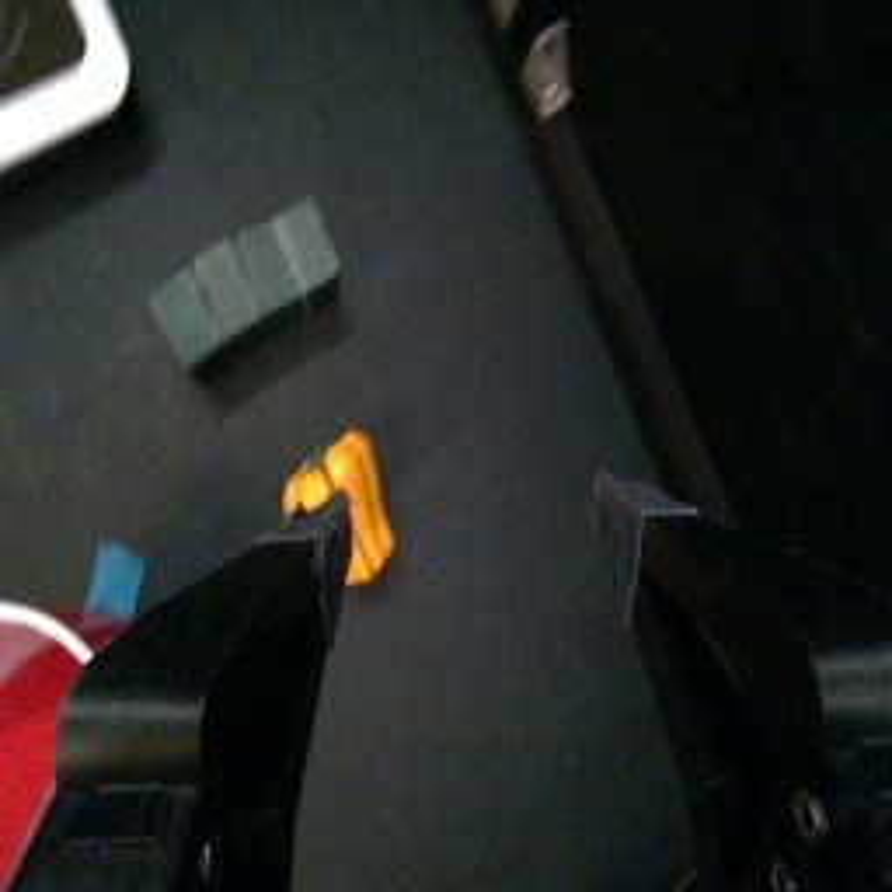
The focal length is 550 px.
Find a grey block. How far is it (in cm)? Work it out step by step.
Position in the image: (179, 308)
Edges: (166, 329), (206, 309)
Size in pixels = sqrt((206 - 166)**2 + (329 - 309)**2) = 45 px
Real size ~ 2.1 cm
Depth = focal length * real size / size in pixels = 550 * 2.1 / 45 = 25.7 cm
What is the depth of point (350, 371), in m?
0.327
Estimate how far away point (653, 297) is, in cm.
33.6
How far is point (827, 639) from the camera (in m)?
0.073
